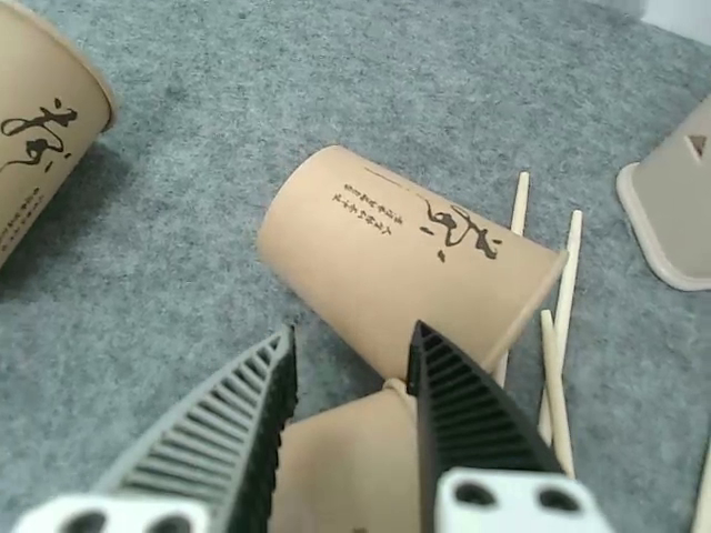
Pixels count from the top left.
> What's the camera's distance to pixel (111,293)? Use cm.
20.8 cm
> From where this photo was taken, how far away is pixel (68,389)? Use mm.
185 mm
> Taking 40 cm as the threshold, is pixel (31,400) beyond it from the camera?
no
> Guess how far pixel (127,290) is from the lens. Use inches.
8.3 in
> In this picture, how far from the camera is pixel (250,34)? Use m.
0.295 m
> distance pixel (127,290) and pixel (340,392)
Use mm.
98 mm
